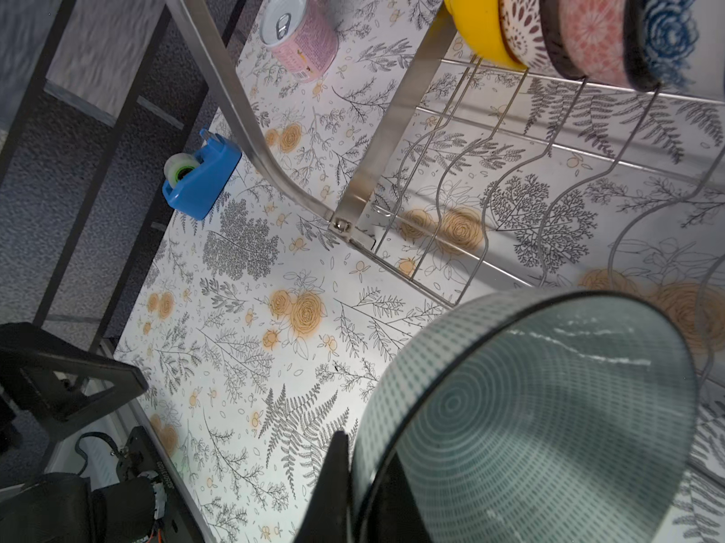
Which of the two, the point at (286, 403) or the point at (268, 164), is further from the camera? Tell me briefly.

My answer is the point at (286, 403).

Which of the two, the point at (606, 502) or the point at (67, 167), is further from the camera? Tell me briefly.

My answer is the point at (67, 167).

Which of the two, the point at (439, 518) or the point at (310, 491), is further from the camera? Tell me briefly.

My answer is the point at (310, 491).

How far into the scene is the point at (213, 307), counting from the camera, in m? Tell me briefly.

It's 0.406 meters away.

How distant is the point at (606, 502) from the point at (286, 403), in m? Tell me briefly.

Around 0.268 meters.

